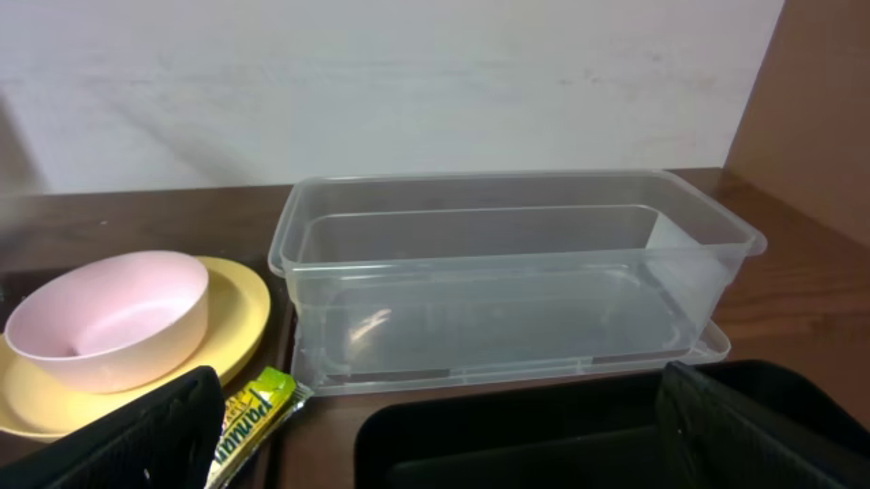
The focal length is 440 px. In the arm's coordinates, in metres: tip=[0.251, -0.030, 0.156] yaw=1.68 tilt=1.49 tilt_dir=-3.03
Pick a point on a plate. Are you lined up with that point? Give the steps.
Plate: pixel (46, 409)
Where the gripper would land if lowered vertically: below the picture
Gap right in the picture ~ -0.243 m
Gap up in the picture ~ 0.118 m
Picture right, in the arm's axes = (cos(yaw), sin(yaw)) = (cos(1.68), sin(1.68)) = (-0.109, 0.994)
Picture up, in the arm's axes = (-sin(yaw), cos(yaw)) = (-0.994, -0.109)
Move = gap right * picture right + gap up * picture up = -0.243 * (-0.109, 0.994) + 0.118 * (-0.994, -0.109) = (-0.091, -0.254) m
Goal = tip + move = (0.251, -0.030) + (-0.091, -0.254) = (0.160, -0.284) m
Distance to move = sqrt((-0.091)**2 + (-0.254)**2) = 0.270 m
Lined up (within 0.02 m)? 0.270 >= 0.02, so no
